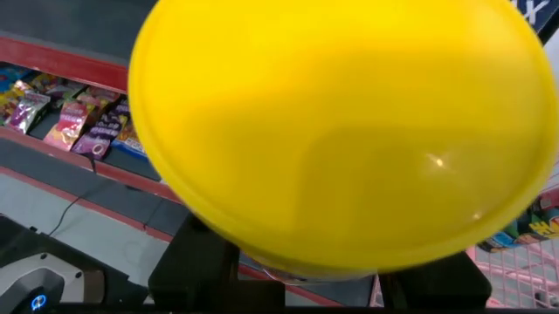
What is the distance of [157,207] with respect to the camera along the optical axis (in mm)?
1176

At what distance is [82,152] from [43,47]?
0.481 m

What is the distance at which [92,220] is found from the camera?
1.247m

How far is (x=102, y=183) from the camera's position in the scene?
124.9 cm

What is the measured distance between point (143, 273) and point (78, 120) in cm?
63.6

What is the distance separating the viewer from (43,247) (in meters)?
0.391

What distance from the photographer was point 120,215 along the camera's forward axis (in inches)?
46.35

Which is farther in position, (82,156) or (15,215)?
(15,215)

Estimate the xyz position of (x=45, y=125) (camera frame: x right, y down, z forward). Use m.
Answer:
(-0.742, -0.107, 0.931)

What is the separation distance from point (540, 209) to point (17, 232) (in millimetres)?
765

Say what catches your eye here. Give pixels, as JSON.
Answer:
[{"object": "pink wire cart", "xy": [524, 279]}, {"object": "yellow lid", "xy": [340, 131]}]

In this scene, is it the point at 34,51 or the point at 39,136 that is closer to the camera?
the point at 34,51

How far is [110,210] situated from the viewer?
3.903ft

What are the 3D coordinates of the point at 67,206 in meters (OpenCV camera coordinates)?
(-0.922, 0.213, 1.278)

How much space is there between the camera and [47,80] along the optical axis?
1031mm

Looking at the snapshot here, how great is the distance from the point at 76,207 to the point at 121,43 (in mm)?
1131

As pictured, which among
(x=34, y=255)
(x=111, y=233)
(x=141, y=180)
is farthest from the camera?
(x=111, y=233)

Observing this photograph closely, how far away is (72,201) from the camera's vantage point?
1.252 metres
